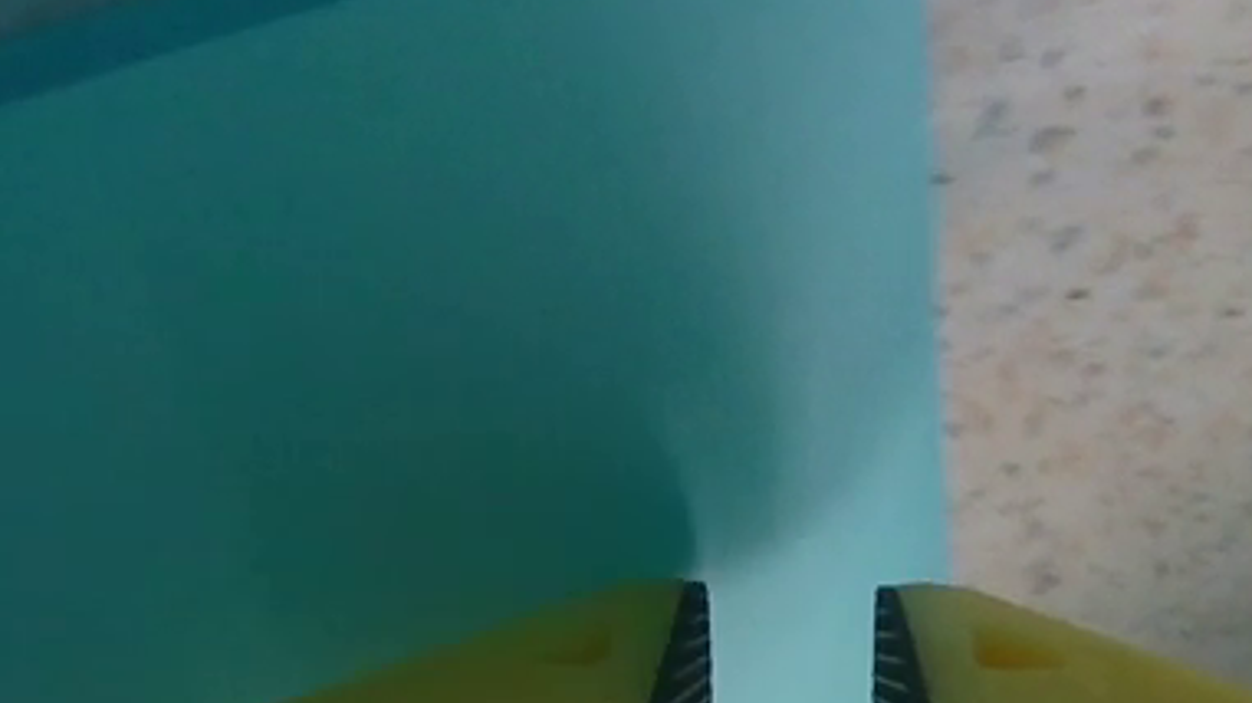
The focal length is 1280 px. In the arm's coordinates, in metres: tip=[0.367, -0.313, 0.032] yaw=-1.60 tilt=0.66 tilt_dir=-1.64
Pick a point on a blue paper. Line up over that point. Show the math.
Blue paper: pixel (326, 310)
Where the gripper would land: (674, 515)
Gap right in the picture ~ -0.024 m
Gap up in the picture ~ 0.030 m
Picture right, in the arm's axes = (cos(yaw), sin(yaw)) = (cos(-1.60), sin(-1.60)) = (-0.029, -1.000)
Picture up, in the arm's axes = (-sin(yaw), cos(yaw)) = (1.000, -0.029)
Move = gap right * picture right + gap up * picture up = -0.024 * (-0.029, -1.000) + 0.030 * (1.000, -0.029) = (0.031, 0.023) m
Goal = tip + move = (0.367, -0.313) + (0.031, 0.023) = (0.398, -0.290) m
Length of the move = sqrt(0.031**2 + 0.023**2) = 0.039 m
Already lined up (within 0.02 m)? 0.039 >= 0.02, so no
